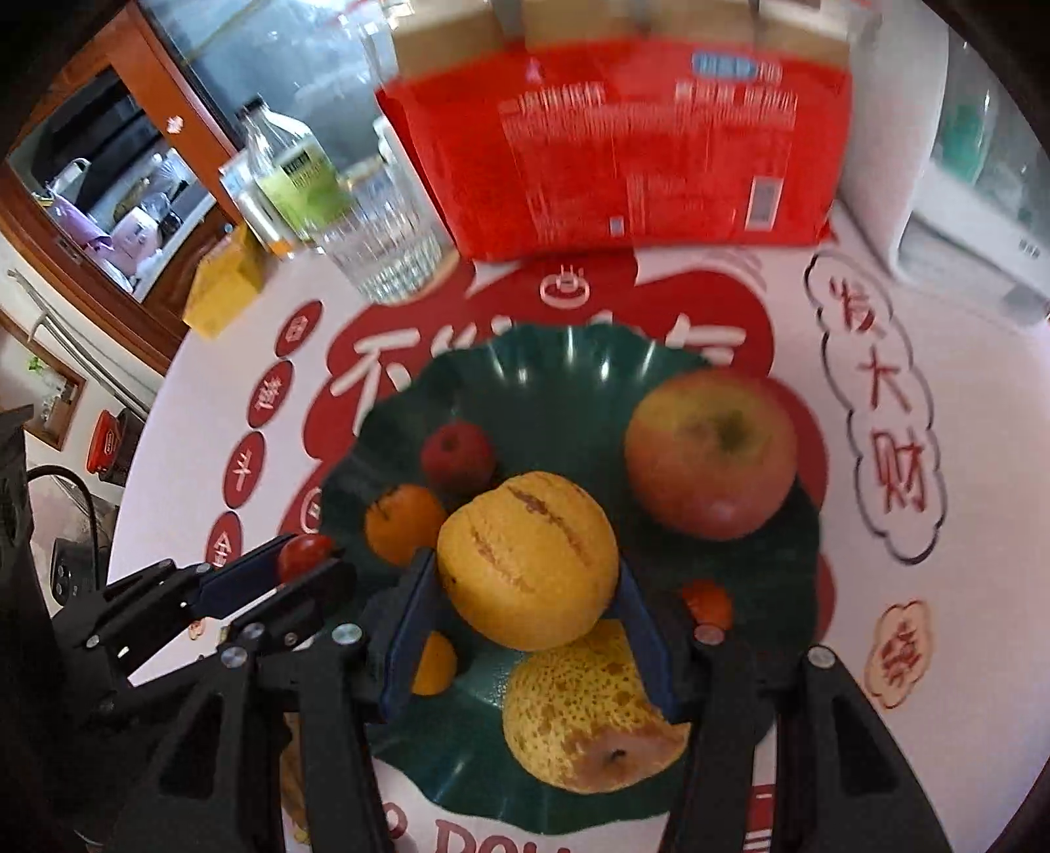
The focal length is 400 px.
need width of the large yellow fruit @ 526,558
A. 49 millimeters
B. 26 millimeters
C. 14 millimeters
A. 49 millimeters
